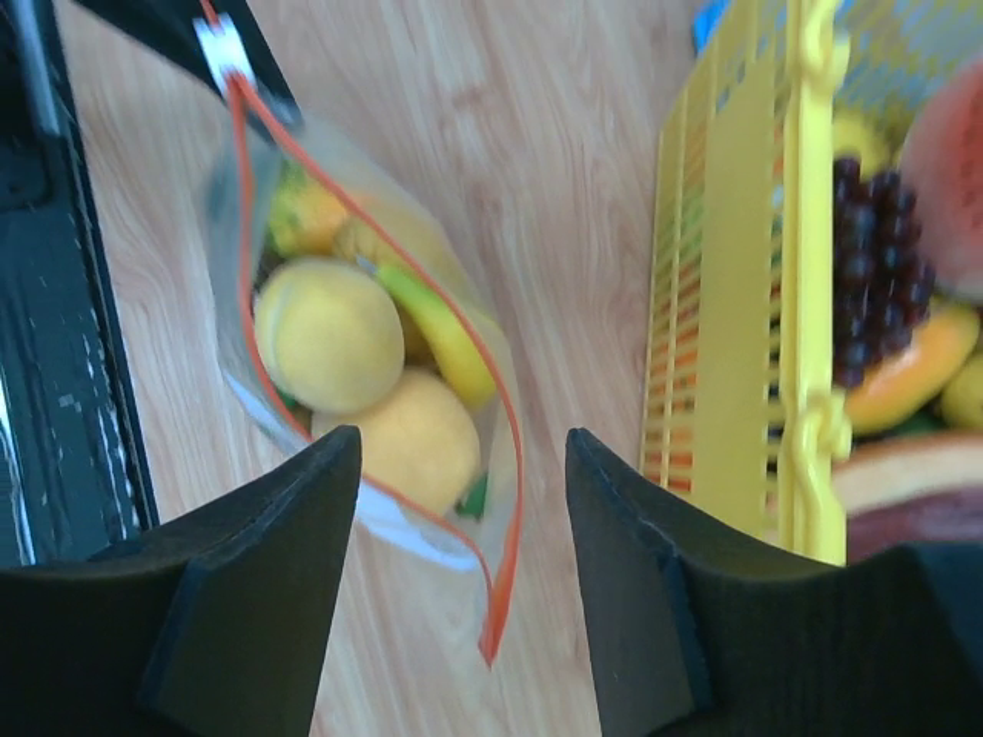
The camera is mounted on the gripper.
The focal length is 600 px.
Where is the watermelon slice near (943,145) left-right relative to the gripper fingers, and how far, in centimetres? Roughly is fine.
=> right 29
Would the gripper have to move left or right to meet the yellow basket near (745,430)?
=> right
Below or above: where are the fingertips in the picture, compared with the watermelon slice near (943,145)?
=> below
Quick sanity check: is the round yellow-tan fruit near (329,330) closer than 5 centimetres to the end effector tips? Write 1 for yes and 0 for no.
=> 0
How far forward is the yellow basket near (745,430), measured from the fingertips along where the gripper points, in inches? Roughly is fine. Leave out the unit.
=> 3
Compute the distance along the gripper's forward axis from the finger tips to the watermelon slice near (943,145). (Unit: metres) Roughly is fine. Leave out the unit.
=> 0.26
